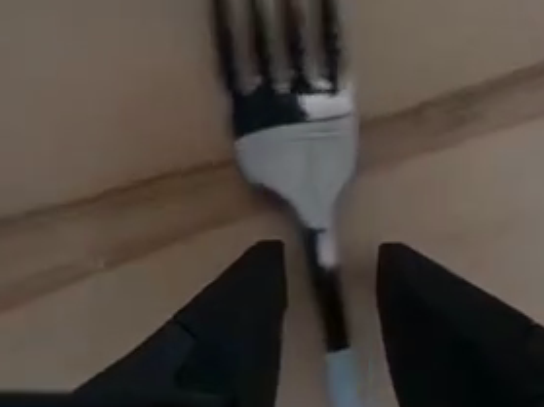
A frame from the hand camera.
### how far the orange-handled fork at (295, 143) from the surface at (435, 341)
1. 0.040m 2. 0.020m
1

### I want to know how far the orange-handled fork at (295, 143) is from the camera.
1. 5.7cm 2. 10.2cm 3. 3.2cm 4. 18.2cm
2

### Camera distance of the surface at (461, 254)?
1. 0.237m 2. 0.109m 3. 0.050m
2

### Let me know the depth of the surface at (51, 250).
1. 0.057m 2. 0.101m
2

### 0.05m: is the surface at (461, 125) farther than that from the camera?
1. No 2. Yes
2

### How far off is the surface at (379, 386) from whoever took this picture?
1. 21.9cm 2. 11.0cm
2

